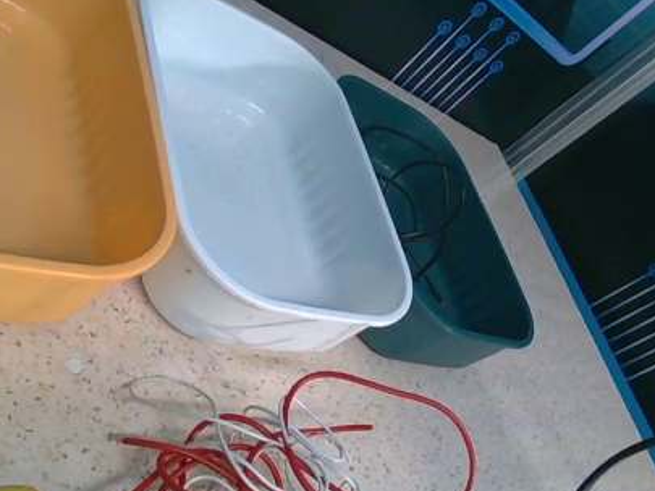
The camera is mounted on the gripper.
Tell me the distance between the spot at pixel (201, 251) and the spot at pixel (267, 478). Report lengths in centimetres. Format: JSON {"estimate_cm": 12}
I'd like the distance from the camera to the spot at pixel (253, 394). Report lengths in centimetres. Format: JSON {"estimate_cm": 35}
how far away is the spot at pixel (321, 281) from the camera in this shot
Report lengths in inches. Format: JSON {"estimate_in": 17}
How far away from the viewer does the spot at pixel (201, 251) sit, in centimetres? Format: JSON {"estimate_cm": 29}
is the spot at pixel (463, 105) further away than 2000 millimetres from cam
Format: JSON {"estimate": false}
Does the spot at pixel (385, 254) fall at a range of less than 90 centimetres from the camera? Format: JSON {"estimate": true}
